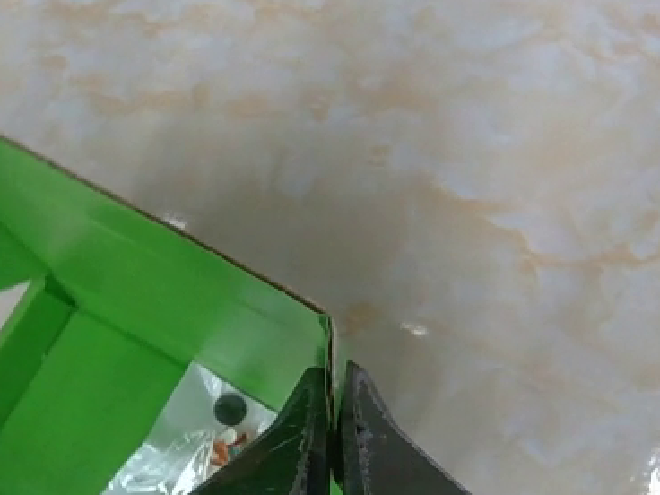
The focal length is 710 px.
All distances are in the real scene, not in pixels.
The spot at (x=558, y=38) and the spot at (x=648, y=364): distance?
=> Roughly 11.4 cm in a straight line.
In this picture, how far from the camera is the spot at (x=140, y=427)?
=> Depth: 23.4 cm.
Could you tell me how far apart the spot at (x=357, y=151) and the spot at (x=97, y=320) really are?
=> Roughly 10.8 cm in a straight line.
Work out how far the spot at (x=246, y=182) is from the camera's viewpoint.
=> Its depth is about 25.8 cm.
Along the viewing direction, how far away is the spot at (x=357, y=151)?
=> Somewhere near 25.1 cm.
